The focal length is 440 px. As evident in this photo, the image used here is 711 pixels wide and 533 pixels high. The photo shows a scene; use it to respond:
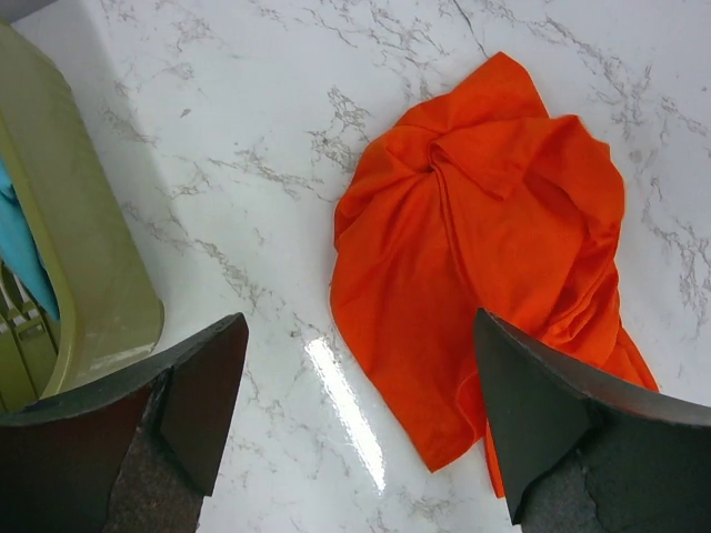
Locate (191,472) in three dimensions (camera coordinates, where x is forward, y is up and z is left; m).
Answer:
(0.102, -0.048, 0.040)

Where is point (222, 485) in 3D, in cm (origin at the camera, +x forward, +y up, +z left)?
(41.6, -21.0, 13.4)

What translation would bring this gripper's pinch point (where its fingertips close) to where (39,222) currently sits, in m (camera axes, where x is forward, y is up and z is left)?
(0.114, 0.046, 0.196)

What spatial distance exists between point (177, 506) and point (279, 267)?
34.0 centimetres

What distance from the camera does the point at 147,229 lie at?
432mm

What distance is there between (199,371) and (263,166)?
0.355m

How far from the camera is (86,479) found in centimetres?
6.4

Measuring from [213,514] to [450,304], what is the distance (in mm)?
303

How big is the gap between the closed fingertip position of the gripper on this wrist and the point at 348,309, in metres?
0.261

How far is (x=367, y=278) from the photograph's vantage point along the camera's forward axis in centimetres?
40.5

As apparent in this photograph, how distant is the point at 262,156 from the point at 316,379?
226 millimetres

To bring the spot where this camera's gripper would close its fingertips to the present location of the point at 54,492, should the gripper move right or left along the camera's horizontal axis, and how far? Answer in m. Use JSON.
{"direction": "left", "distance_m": 0.041}

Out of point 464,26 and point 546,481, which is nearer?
point 546,481

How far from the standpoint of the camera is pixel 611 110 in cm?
42.8

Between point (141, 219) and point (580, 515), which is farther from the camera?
point (141, 219)

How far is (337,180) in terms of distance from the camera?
1.412 feet

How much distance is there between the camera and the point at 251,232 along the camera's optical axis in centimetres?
43.0

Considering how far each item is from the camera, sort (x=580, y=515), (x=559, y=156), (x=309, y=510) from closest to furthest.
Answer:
(x=580, y=515), (x=559, y=156), (x=309, y=510)

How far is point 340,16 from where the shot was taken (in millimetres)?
440

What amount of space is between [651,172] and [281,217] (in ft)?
1.201

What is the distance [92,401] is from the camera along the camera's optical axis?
76 millimetres

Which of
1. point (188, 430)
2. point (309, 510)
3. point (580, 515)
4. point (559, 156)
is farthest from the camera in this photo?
point (309, 510)

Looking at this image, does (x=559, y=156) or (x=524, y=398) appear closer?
(x=524, y=398)

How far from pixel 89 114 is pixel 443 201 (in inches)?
14.53

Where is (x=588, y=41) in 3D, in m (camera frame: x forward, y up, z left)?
(0.432, 0.228, -0.227)

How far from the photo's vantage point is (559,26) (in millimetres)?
434

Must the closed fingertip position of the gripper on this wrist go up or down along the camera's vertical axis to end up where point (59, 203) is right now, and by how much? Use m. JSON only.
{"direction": "up", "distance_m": 0.063}
